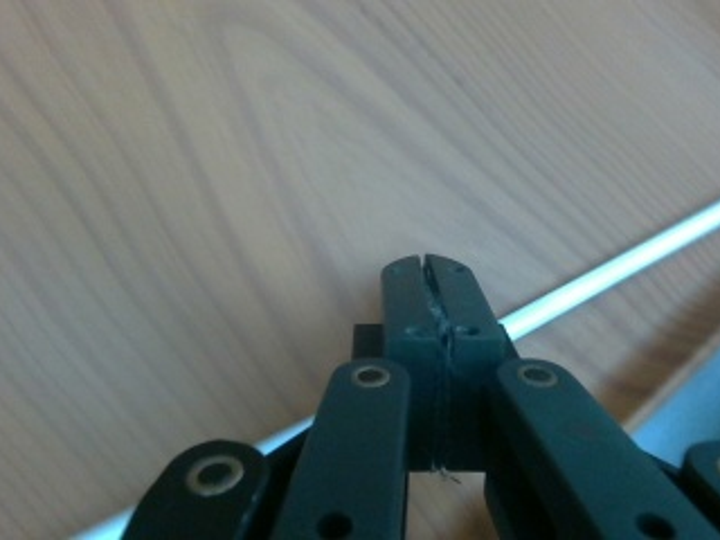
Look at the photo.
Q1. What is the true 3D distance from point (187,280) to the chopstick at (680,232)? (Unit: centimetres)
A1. 12.0 centimetres

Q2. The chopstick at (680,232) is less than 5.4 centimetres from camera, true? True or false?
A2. False

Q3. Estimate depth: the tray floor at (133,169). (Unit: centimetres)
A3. 11.8 centimetres

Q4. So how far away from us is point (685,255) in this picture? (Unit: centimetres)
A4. 11.8 centimetres

